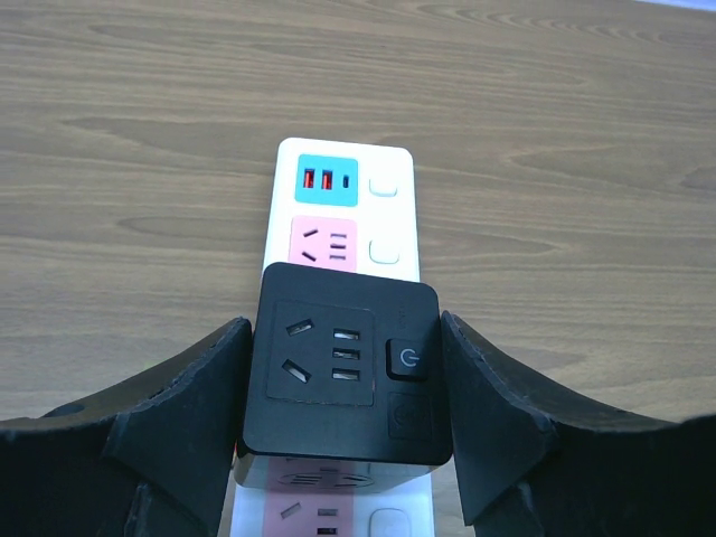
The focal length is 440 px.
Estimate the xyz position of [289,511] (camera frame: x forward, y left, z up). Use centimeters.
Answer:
(15.8, 2.6, -8.7)

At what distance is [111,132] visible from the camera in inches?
9.63

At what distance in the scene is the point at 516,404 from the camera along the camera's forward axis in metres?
0.08

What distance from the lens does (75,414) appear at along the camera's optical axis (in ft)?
0.24

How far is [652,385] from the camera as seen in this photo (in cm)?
22.5

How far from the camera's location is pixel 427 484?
6.80 inches

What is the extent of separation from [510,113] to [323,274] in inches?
8.78

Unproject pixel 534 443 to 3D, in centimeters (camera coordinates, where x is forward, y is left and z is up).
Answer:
(6.7, -2.6, -2.6)

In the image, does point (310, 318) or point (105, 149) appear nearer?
point (310, 318)

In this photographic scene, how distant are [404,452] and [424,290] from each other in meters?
0.05

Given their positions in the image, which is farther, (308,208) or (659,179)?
(659,179)

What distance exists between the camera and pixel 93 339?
7.77 inches

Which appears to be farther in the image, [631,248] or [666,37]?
[666,37]

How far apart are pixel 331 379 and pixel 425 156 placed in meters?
0.18

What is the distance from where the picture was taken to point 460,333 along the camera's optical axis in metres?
0.12

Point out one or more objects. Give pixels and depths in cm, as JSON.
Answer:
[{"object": "black adapter cube", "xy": [348, 382], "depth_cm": 12.0}]

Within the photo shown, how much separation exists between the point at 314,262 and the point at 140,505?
0.442 feet

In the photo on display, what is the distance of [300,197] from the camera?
21.4 cm
